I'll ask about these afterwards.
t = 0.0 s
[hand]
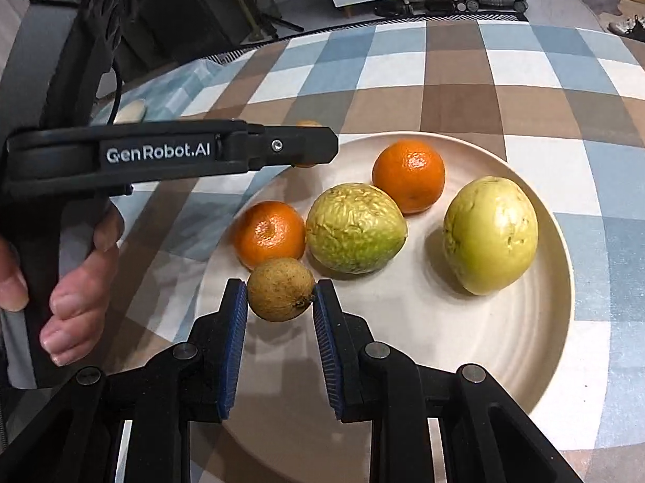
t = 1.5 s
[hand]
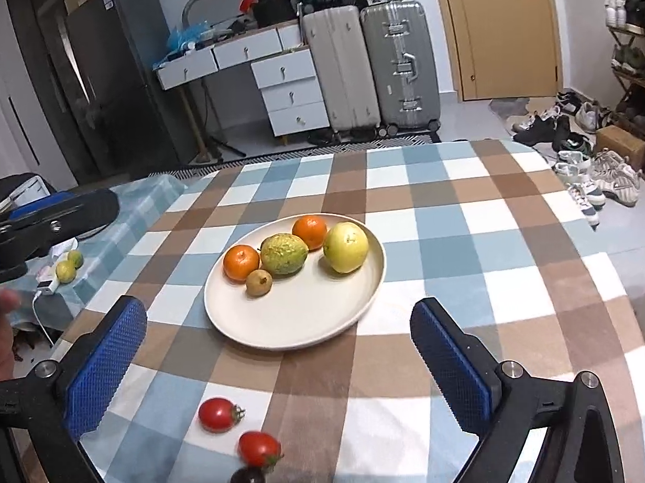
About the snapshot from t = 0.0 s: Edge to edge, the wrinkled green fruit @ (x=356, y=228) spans 50 mm.
